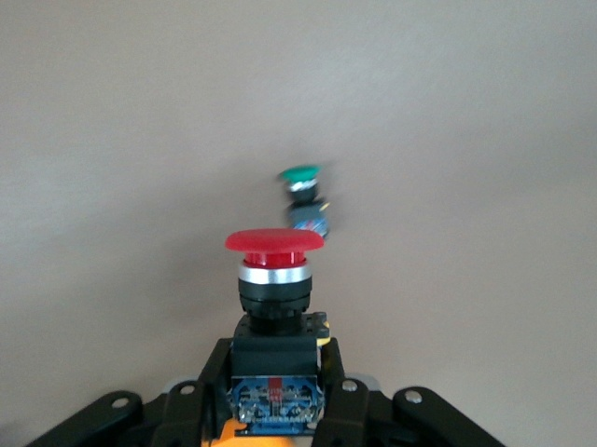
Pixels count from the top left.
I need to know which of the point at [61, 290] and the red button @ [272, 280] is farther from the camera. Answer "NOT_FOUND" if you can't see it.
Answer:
the point at [61, 290]
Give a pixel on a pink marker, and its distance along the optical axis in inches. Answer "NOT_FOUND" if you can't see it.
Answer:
NOT_FOUND
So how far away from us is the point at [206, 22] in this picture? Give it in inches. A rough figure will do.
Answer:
roughly 14 inches
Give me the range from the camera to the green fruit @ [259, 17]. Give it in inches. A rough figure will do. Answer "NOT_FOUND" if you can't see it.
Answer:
NOT_FOUND
